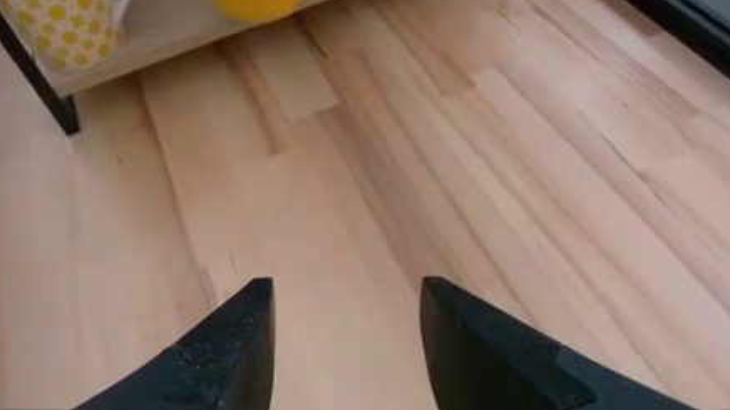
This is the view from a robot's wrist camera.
Estimate how far from the lens the spot at [705, 225] is. Tell me briefly.
Answer:
Roughly 13.5 inches from the viewpoint.
Quick one: how much further out is the spot at [459, 126] than the spot at [466, 293]? Tell me briefly.
Answer:
11.5 inches farther.
Length of the straight line joining the spot at [459, 126] and the spot at [705, 225]? Tell me briefly.
Answer:
Looks like 6.2 inches.
Is the gap between the camera and the spot at [322, 263] smaller than 20 inches? Answer yes or no.
Answer:
Yes.
Which is at a greater distance from the camera, the spot at [141, 54] or the spot at [168, 330]? Tell me briefly.
Answer:
the spot at [141, 54]
Between the spot at [141, 54] and the spot at [322, 263], how far is it? Tell me briefly.
Answer:
Around 8.0 inches, point to point.
How far off is the spot at [30, 64] from whoever took this picture? Tell me briefly.
Answer:
Estimated at 13.3 inches.
